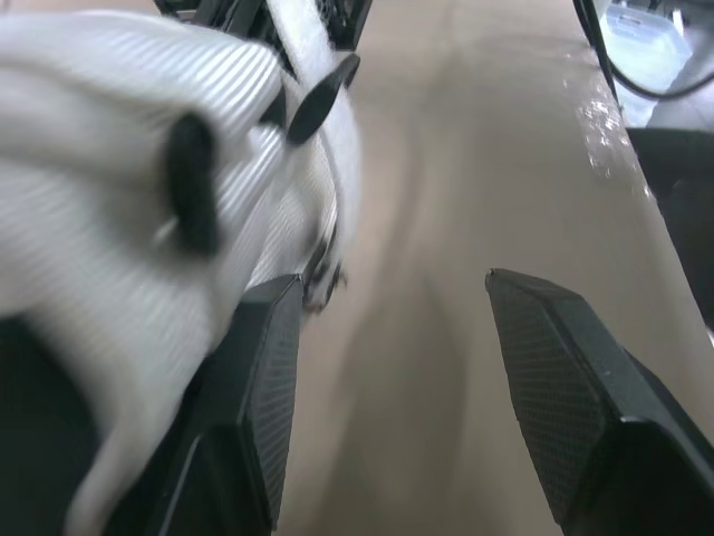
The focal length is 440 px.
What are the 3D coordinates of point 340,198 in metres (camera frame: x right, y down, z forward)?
(-0.005, -0.019, 0.124)

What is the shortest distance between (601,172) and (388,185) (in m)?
0.111

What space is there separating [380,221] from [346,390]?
0.064 metres

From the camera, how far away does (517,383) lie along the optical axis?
0.293ft

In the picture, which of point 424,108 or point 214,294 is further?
point 424,108

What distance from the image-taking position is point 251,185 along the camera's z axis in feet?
0.232

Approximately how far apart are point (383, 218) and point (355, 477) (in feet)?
0.279

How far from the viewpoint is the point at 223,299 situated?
2.62 inches

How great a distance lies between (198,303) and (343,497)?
0.055 metres

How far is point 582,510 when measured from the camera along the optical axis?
0.207 ft

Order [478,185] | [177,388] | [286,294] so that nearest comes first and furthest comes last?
[177,388] → [286,294] → [478,185]

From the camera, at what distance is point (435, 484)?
91mm

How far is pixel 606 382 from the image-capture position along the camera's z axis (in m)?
0.059

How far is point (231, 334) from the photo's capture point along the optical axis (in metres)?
0.067

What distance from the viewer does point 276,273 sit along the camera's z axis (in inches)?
4.18

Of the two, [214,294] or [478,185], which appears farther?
[478,185]

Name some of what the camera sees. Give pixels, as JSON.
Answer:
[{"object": "white strap", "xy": [134, 213]}]

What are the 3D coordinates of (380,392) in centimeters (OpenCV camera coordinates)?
(0.5, 3.1, 10.6)
